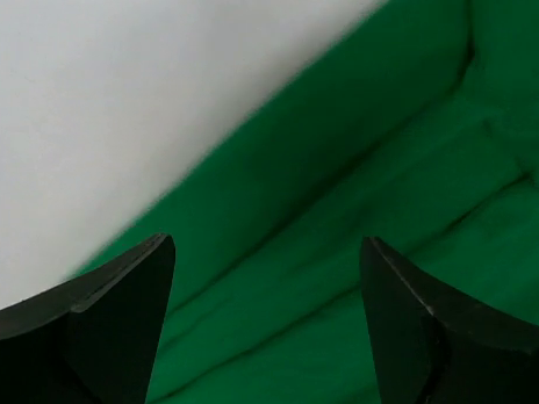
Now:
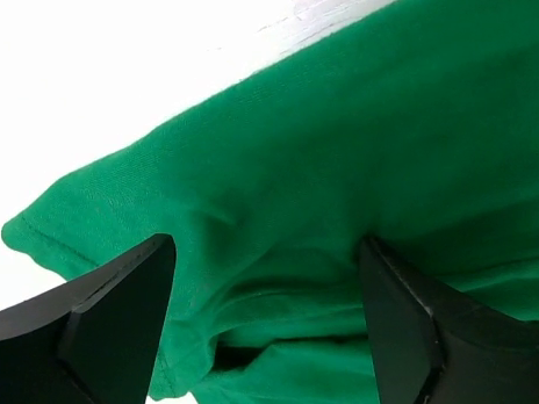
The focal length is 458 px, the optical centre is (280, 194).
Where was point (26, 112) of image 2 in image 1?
hidden
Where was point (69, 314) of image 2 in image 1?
on the gripper
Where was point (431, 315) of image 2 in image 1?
on the gripper
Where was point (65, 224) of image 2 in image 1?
hidden
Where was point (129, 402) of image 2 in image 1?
on the gripper
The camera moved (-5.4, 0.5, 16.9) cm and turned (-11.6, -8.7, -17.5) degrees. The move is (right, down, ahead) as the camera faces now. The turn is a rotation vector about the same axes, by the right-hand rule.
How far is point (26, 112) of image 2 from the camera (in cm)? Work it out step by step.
Match in image 1: hidden, so can't triangulate
Estimated depth ≈ 15.9 cm
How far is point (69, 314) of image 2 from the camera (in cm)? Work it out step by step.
Match in image 1: it moves with the camera, so can't triangulate
Estimated depth ≈ 8.3 cm
